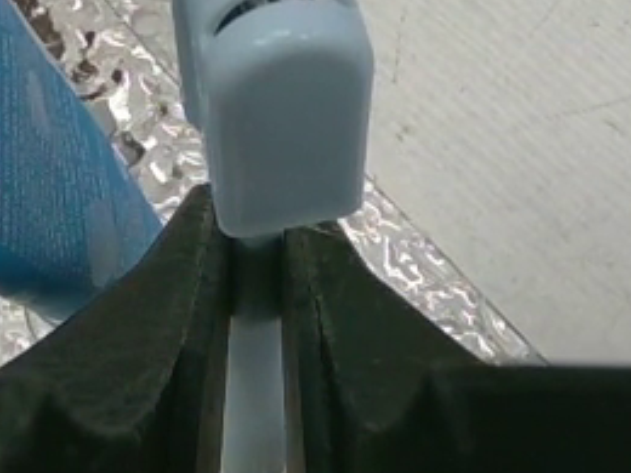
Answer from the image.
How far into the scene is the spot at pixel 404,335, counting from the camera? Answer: 92 millimeters.
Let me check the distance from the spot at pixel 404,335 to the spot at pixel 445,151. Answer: 187 millimeters.
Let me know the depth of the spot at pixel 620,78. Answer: 278 millimeters.
